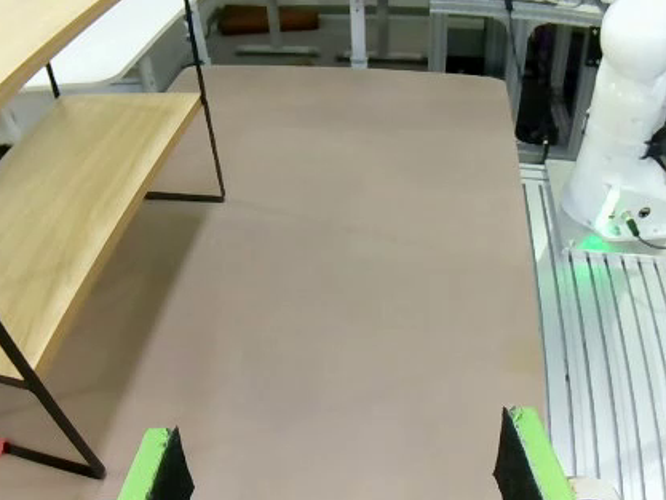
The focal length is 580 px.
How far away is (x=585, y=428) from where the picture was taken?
25.28 inches

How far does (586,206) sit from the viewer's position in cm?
86.2

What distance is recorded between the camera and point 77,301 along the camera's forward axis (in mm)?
429

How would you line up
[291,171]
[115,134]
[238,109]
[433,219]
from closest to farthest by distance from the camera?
[115,134] < [433,219] < [291,171] < [238,109]

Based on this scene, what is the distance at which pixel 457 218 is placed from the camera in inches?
28.21

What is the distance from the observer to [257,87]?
3.244ft

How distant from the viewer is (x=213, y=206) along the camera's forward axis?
0.75 metres

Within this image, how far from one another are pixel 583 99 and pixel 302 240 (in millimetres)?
1687

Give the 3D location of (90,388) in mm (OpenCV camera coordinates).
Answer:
(-249, 143, 549)

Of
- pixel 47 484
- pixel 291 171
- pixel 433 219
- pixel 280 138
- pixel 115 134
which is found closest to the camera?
pixel 47 484

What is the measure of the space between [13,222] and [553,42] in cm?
239.9

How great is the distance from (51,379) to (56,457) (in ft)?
0.33

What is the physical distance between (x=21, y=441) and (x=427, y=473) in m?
0.40

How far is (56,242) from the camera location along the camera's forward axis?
473mm

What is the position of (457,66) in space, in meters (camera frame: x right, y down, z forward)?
(0.589, -0.859, 2.591)

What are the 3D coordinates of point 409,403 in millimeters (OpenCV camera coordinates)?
(73, 144, 531)

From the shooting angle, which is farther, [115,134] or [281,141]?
[281,141]

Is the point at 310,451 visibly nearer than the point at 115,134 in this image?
Yes

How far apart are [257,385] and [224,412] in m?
0.04

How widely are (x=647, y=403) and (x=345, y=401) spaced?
1.367 feet

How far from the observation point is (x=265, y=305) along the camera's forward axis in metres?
0.62

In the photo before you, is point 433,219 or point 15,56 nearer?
point 15,56

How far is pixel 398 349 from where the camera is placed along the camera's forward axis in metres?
0.58
